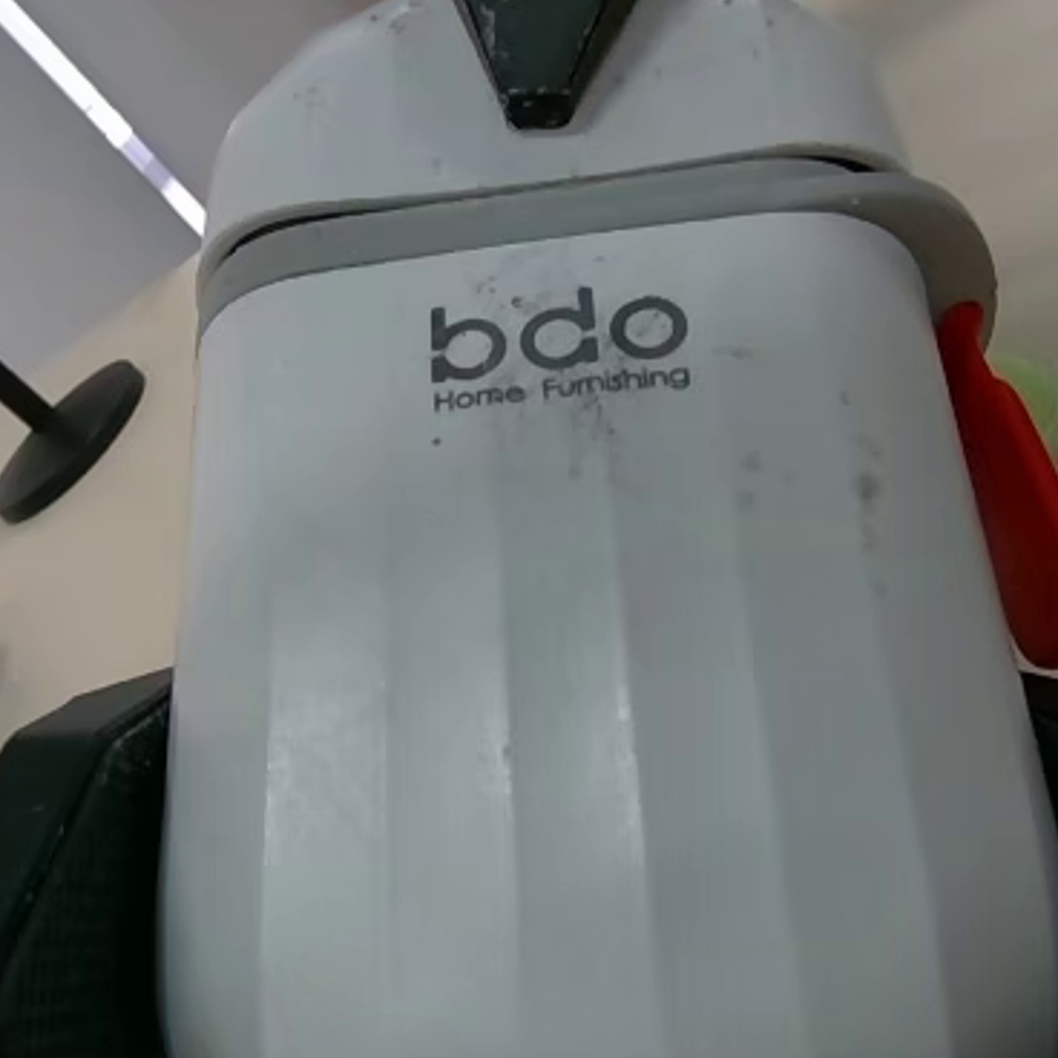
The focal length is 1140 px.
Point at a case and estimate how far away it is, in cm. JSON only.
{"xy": [605, 783], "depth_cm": 6.6}
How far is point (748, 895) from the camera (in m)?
0.064
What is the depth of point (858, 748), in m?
0.067
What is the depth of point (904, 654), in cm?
7.1
